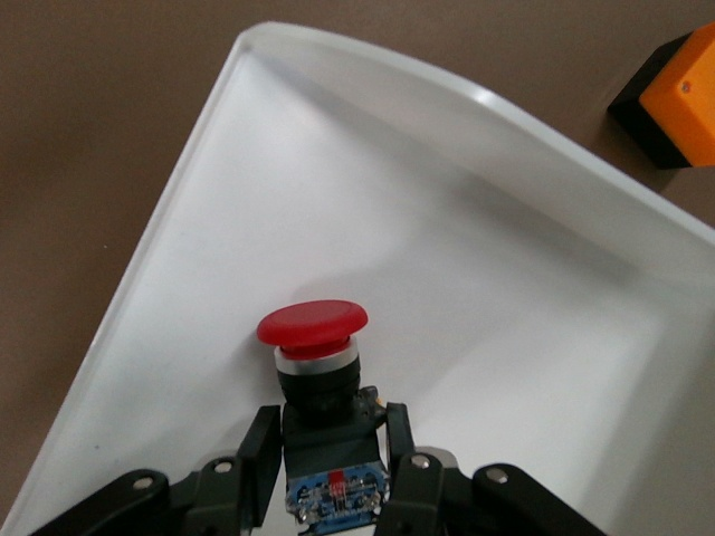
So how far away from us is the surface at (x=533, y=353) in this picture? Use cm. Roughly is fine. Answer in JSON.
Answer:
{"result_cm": 21}
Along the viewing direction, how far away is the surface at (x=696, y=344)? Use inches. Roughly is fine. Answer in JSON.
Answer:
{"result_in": 8}
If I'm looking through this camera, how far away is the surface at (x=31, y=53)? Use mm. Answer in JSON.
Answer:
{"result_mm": 277}
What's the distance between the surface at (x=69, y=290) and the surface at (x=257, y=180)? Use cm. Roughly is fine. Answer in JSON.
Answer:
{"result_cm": 21}
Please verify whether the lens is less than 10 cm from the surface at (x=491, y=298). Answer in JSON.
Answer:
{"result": false}
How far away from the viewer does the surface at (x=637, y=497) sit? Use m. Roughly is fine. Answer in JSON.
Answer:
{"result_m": 0.21}
